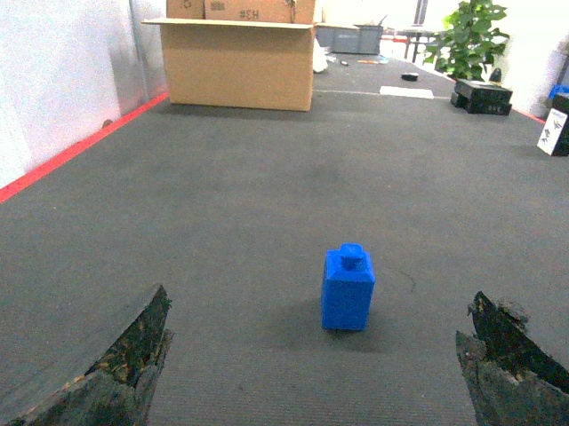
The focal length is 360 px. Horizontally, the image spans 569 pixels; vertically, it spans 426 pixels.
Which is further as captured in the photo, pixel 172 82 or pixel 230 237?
pixel 172 82

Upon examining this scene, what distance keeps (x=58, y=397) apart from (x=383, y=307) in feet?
1.243

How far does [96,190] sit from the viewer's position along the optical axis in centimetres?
63.3

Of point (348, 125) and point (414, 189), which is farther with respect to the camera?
point (348, 125)

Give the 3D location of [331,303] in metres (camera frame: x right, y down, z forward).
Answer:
(0.038, 0.081, 0.356)

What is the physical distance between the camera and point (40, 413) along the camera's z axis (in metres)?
0.055

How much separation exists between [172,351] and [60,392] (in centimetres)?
31.2

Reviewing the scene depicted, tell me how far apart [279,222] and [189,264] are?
158 millimetres

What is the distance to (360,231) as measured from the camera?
1.780ft

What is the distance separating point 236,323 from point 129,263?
0.178 metres

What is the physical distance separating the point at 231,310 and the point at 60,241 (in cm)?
28.0

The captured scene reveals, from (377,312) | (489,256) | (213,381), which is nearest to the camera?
(213,381)

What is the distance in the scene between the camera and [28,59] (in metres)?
0.686

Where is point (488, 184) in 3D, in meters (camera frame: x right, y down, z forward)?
(0.393, -0.077, 0.719)

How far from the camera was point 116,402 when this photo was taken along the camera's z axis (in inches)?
2.81

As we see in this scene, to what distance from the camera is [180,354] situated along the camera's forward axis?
0.344 meters

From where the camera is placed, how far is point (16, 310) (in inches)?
15.03

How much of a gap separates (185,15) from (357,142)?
25.83 inches

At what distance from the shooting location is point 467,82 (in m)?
1.289

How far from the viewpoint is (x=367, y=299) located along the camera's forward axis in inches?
13.76

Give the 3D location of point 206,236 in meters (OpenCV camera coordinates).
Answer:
(-0.123, 0.020, 0.518)

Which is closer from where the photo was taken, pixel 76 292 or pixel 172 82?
pixel 76 292

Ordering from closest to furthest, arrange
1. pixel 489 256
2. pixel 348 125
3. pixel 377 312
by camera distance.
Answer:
pixel 377 312
pixel 489 256
pixel 348 125
